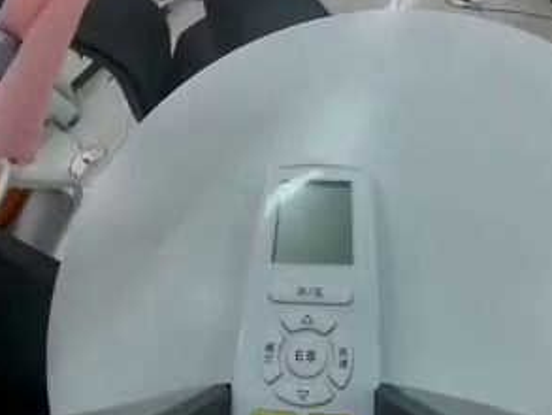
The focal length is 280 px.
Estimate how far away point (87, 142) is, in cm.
149.8
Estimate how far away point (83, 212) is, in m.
0.187
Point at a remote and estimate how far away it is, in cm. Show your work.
Pixel: (306, 366)
Opposite edges: (238, 347), (377, 353)
Apparent size = sqrt((377 - 238)^2 + (353 - 347)^2) = 139 px
Real size ≈ 4.9 cm
Depth = focal length * real size / apparent size = 280 * 4.9 / 139 = 9.9 cm
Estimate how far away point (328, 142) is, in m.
0.166
